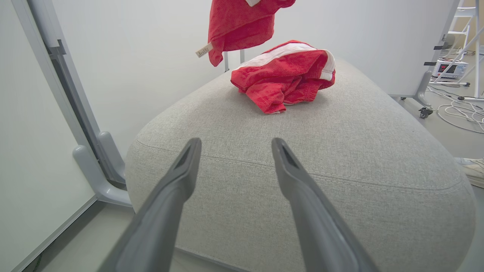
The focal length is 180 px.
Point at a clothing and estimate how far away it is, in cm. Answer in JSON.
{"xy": [281, 78], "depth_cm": 33.3}
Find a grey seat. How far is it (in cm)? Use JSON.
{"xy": [388, 176], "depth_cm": 21.4}
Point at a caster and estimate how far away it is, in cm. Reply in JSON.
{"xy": [425, 112], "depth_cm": 112.8}
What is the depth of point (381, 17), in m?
1.03
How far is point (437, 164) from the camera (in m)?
0.22
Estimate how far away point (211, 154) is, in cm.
27.5
